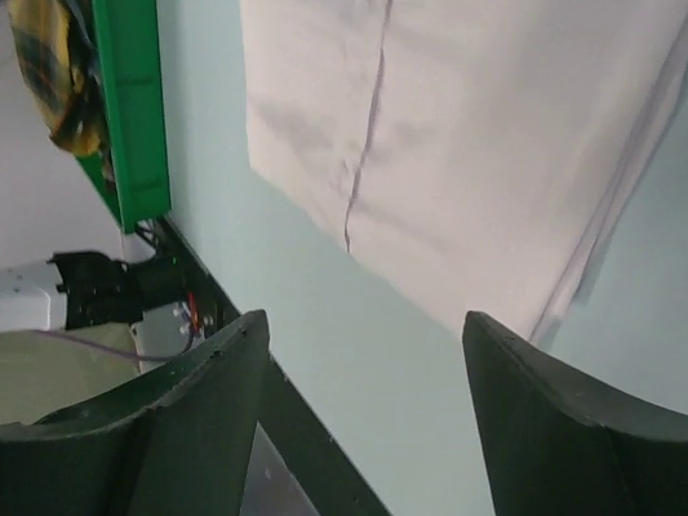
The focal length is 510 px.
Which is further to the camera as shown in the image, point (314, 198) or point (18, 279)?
point (18, 279)

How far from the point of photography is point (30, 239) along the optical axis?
0.828m

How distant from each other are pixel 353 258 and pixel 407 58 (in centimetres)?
15.0

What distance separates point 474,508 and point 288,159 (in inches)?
10.22

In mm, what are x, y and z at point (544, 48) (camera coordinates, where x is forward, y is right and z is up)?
(189, 77, 81)

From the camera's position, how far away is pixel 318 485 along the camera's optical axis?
50.3 centimetres

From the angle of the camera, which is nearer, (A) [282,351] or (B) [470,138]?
(B) [470,138]

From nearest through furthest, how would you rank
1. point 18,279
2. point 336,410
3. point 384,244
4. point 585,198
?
point 585,198 < point 384,244 < point 336,410 < point 18,279

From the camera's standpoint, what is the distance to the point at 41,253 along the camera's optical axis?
851mm

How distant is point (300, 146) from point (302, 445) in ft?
1.046

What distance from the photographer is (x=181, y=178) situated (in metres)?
0.595

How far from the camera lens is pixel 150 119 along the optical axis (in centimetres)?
56.7

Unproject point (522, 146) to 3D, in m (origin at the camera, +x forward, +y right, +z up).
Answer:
(0.204, 0.073, 0.046)

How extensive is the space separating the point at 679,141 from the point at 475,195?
0.081 metres

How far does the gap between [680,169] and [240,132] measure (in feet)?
1.139

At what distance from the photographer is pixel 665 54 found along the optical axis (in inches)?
6.36

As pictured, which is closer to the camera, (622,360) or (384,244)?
(622,360)

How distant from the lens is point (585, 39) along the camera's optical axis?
178mm

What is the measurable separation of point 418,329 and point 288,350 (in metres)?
0.201

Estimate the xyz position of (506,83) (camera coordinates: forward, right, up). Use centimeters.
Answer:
(20.5, 6.7, 7.2)

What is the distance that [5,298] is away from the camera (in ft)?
1.688

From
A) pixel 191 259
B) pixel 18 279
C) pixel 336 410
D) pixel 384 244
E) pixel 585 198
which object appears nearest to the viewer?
pixel 585 198

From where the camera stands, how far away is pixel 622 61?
17.2 centimetres
